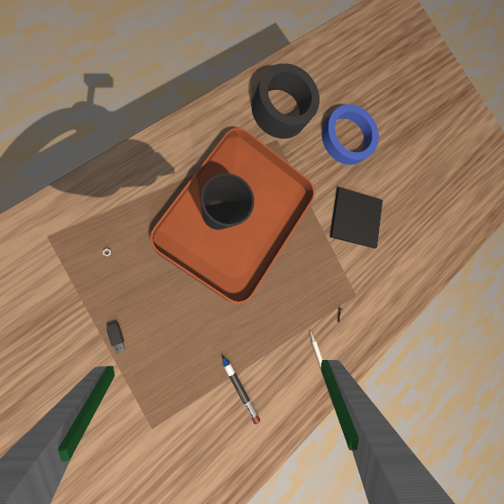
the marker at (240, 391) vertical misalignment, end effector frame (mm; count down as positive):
269
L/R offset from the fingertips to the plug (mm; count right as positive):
-166
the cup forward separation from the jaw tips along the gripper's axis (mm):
378
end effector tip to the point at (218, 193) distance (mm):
360
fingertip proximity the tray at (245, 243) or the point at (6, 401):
tray
